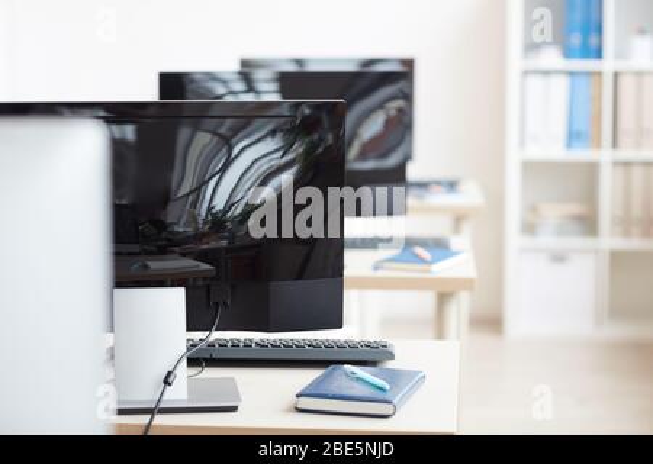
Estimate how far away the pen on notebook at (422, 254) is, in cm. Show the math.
Edge pixels: (411, 247), (432, 260)
True size ~ 6.3 cm
Size in the image = sqrt((432 - 411)**2 + (260 - 247)**2) = 25 px
Focal length ~ 1090 px
Distance from the camera = focal length * true size / size in the image = 1090 * 6.3 / 25 = 274.7 cm
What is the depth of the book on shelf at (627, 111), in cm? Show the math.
Edge pixels: (627, 73), (627, 148)
True size ~ 30.4 cm
Size in the image = 148 - 73 = 75 px
Distance from the camera = focal length * true size / size in the image = 1090 * 30.4 / 75 = 441.8 cm
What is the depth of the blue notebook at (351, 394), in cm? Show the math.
Edge pixels: (301, 388), (413, 394)
True size ~ 15.8 cm
Size in the image = sqrt((413 - 301)**2 + (394 - 388)**2) = 112 px
Distance from the camera = focal length * true size / size in the image = 1090 * 15.8 / 112 = 153.8 cm
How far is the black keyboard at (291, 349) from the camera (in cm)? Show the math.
Edge pixels: (199, 348), (394, 351)
True size ~ 32.1 cm
Size in the image = sqrt((394 - 199)**2 + (351 - 348)**2) = 195 px
Distance from the camera = focal length * true size / size in the image = 1090 * 32.1 / 195 = 179.4 cm
